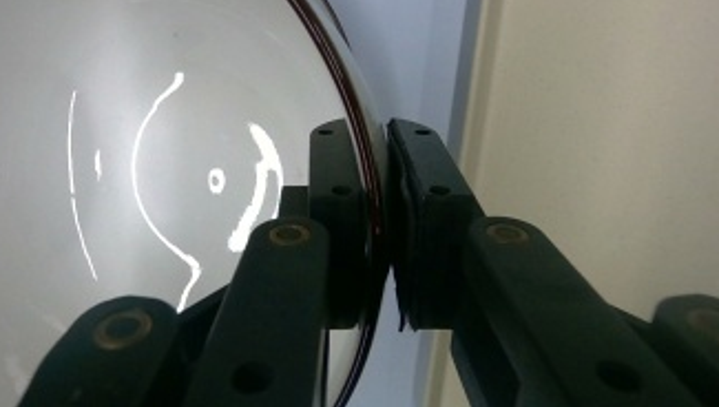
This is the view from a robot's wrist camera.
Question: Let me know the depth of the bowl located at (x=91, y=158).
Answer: 16.2 cm.

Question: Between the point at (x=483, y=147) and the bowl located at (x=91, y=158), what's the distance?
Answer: 15.4 cm.

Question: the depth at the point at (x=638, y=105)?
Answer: 19.2 cm.

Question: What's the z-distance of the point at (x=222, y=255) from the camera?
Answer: 17.2 cm.

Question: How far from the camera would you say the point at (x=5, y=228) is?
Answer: 16.0 cm.

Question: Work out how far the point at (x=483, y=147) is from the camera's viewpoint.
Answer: 20.9 cm.

